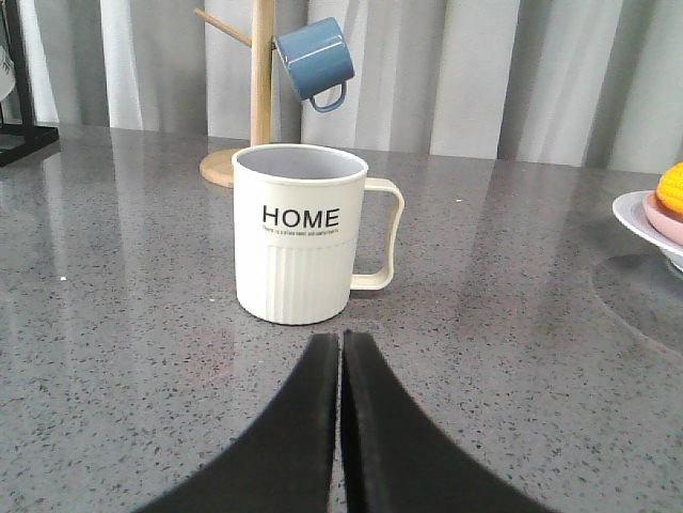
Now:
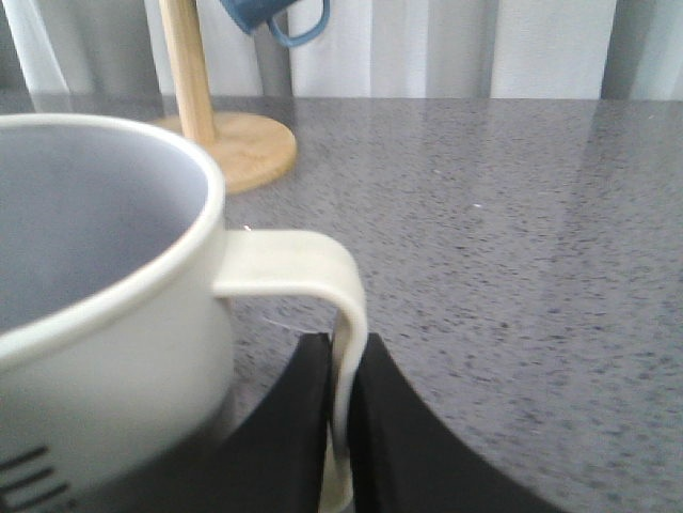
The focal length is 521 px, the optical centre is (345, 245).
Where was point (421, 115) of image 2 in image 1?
[386, 160]
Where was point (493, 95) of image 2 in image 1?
[431, 152]
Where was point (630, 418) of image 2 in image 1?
[492, 270]
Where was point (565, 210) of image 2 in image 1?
[471, 207]
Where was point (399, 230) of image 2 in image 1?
[385, 211]
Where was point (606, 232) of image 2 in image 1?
[491, 216]
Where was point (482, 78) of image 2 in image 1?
[425, 142]
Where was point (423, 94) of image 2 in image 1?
[387, 148]
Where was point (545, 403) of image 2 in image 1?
[458, 266]
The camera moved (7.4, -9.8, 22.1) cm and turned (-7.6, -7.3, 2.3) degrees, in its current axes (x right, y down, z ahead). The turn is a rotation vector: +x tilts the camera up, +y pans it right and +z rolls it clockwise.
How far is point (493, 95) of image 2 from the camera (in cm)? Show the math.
In image 1: (431, 152)
Lens distortion: small
Corrected for the turn = (431, 152) rotated by (7.6, 7.3, -2.3) degrees = (500, 69)
Disparity in y = 69 - 95 = -26 px
Pixels from centre = 69 - 245 = -176 px
Depth = (focal length × move down - pixels from centre × move ahead) / disparity = (521 × (-9.8) - (-176) × 22.1) / (-26) = (-5105.8 - (-3889.6)) / (-26) = -1216.2 / (-26) = 46.8 cm
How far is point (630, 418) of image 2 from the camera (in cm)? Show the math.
In image 1: (492, 270)
Lens distortion: small
Corrected for the turn = (492, 270) rotated by (7.6, 7.3, -2.3) degrees = (567, 193)
Disparity in y = 193 - 418 = -225 px
Pixels from centre = 193 - 245 = -52 px
Depth = (focal length × move down - pixels from centre × move ahead) / disparity = (521 × (-9.8) - (-52) × 22.1) / (-225) = (-5105.8 - (-1149.2)) / (-225) = -3956.6 / (-225) = 17.6 cm
